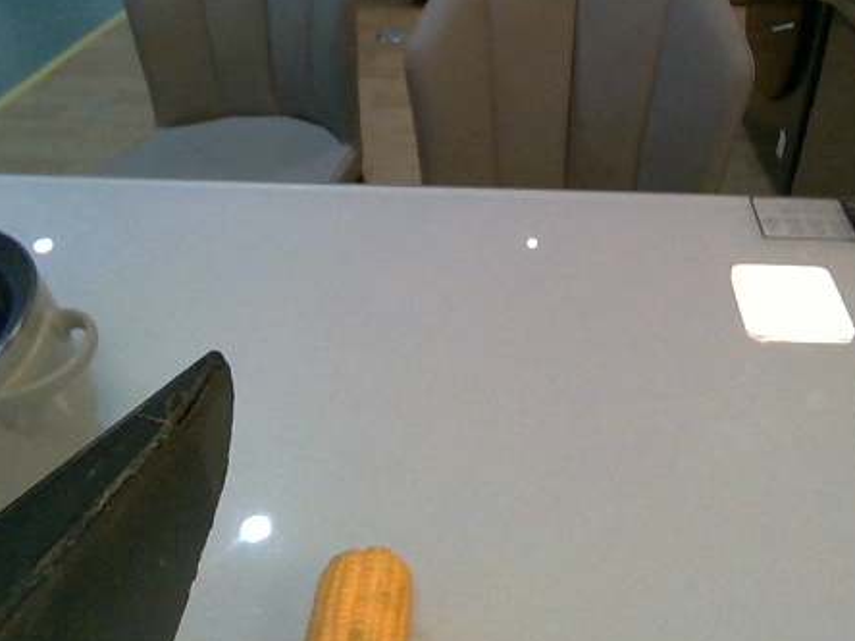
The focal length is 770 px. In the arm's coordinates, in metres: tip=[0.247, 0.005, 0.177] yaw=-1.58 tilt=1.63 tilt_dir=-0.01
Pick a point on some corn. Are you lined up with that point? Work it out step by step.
Corn: pixel (361, 609)
Where the gripper would land if it went straight down: below the picture
Offset right in the picture ≈ -0.079 m
Offset up in the picture ≈ 0.169 m
Picture right, in the arm's axes = (cos(yaw), sin(yaw)) = (cos(-1.58), sin(-1.58)) = (-0.009, -1.000)
Picture up, in the arm's axes = (-sin(yaw), cos(yaw)) = (1.000, -0.009)
Move = offset right * picture right + offset up * picture up = -0.079 * (-0.009, -1.000) + 0.169 * (1.000, -0.009) = (0.170, 0.077) m
New position = tip + move = (0.247, 0.005) + (0.170, 0.077) = (0.417, 0.082) m
Length of the move = sqrt(0.170^2 + 0.077^2) = 0.187 m
Lined up (within 0.02 m)? 0.187 >= 0.02, so no
